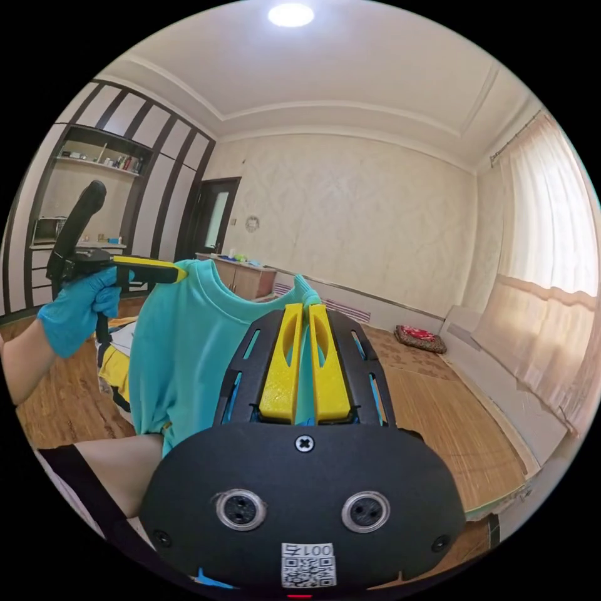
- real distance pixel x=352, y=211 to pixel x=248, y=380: 2.48 meters
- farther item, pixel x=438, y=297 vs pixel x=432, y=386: pixel x=438, y=297
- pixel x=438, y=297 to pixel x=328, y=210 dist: 1.89 meters
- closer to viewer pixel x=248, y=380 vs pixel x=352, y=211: pixel x=248, y=380
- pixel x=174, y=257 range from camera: 2.82 meters
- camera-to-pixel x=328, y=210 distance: 2.18 meters
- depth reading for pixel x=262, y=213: 2.45 meters
